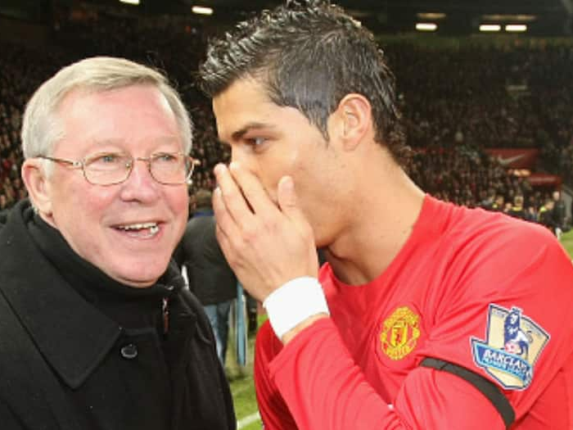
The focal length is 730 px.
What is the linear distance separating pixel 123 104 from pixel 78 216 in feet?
1.04

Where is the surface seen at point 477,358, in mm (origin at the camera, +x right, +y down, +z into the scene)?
(424, 318, 1649)

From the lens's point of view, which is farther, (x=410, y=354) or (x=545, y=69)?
(x=545, y=69)

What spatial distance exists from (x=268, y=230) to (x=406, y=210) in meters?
0.53

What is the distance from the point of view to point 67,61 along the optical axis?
1215 inches

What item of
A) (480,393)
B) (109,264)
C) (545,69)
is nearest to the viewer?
(480,393)

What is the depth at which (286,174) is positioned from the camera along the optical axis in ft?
6.61

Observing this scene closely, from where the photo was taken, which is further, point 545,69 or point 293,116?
point 545,69

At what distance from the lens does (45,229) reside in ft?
6.29

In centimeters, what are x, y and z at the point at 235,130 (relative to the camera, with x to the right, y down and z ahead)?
(-14, -24, 203)

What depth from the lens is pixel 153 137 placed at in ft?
6.31

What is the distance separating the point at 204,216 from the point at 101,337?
580 centimetres

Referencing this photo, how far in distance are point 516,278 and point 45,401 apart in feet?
3.81

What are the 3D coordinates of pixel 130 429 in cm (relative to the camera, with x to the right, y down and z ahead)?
(-41, 56, 188)

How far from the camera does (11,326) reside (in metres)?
1.75

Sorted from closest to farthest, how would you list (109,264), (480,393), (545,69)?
(480,393) < (109,264) < (545,69)

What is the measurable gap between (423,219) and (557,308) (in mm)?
479

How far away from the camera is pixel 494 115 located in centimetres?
3907

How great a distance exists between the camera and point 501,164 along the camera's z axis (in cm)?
3476

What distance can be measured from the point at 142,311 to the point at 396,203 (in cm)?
79

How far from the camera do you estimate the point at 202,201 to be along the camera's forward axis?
7806mm

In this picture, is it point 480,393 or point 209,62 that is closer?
point 480,393

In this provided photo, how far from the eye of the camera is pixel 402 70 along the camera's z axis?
133 feet
